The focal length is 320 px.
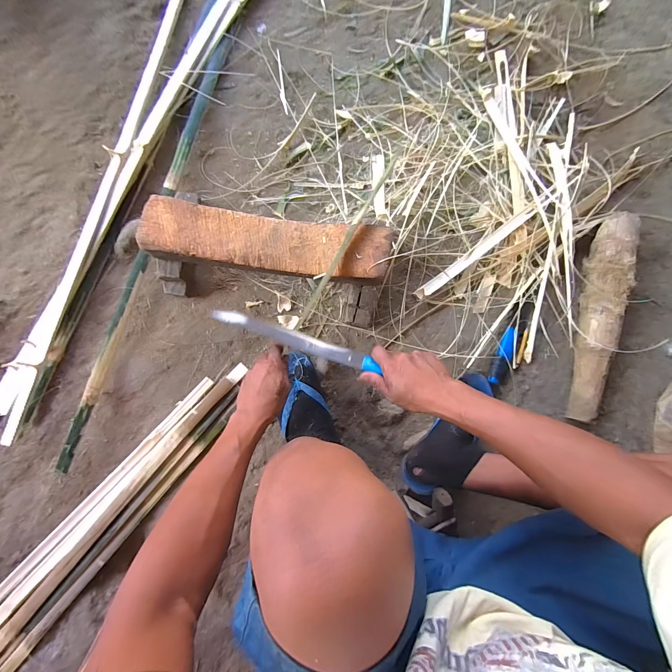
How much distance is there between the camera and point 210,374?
0.645 m

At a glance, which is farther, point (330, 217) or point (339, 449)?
point (330, 217)

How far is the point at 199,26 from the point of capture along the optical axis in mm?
731

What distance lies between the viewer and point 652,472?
0.283m

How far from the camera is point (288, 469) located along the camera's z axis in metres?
0.216

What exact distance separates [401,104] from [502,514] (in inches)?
37.60

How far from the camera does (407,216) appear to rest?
26.80 inches

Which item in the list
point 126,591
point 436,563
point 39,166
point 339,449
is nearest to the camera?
point 339,449

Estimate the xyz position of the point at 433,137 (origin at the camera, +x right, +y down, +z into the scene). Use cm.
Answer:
(22.3, -45.4, 72.8)

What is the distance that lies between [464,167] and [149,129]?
26.78 inches

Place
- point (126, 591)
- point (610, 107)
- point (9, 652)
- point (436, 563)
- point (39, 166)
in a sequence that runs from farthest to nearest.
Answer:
point (610, 107), point (39, 166), point (9, 652), point (436, 563), point (126, 591)

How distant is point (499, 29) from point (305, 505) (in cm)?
111.7

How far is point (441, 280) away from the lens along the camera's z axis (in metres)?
0.668

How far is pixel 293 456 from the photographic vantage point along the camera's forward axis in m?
0.228

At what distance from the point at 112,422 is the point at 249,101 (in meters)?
0.756

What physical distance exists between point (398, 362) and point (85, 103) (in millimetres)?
889

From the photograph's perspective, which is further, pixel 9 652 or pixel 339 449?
pixel 9 652

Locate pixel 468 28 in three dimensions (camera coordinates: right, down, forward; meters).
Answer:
(0.323, -0.749, 0.777)

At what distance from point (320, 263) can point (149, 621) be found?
50.6cm

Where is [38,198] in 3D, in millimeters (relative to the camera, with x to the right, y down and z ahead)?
(-642, -297, 692)

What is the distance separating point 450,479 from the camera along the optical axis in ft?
1.766

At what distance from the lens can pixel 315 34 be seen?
0.774m

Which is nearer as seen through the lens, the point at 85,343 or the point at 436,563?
the point at 436,563
